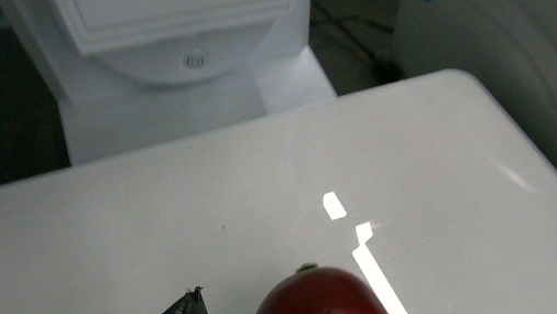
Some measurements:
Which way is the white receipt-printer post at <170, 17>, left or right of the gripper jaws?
left
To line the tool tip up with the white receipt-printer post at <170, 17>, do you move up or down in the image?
up
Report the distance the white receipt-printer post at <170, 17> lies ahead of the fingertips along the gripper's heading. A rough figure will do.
approx. 20 cm
